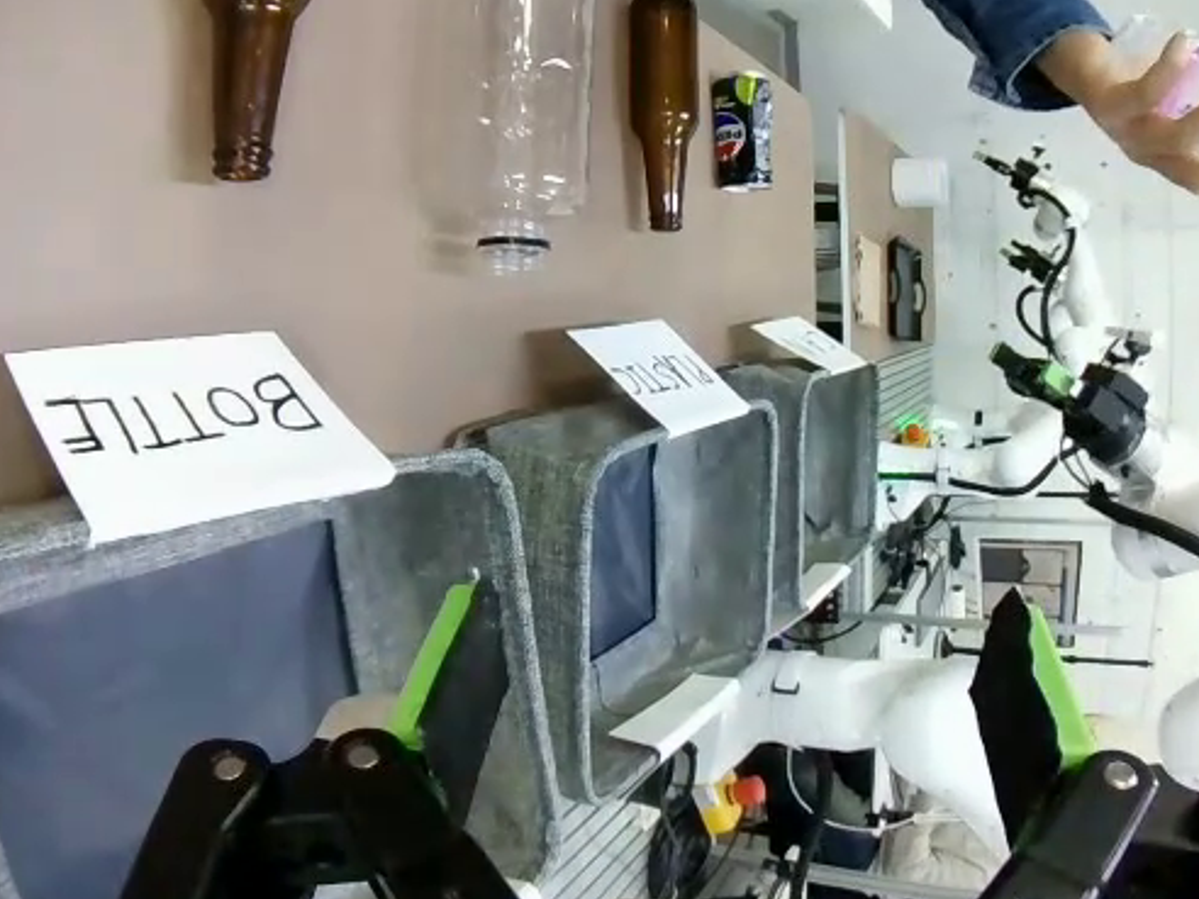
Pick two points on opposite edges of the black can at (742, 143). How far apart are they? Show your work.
True span ≈ 11.4 cm
Edges: (742, 74), (742, 191)
Apparent span = 191 - 74 = 117 px
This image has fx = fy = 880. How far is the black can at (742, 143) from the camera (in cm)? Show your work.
Depth = focal length · true span / apparent span = 880 · 11.4 / 117 = 85.7 cm
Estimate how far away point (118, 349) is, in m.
0.292
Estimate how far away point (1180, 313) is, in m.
3.238
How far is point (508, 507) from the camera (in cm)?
39.5
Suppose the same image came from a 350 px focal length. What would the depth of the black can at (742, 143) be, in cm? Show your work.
Depth = focal length · true span / apparent span = 350 · 11.4 / 117 = 34.1 cm
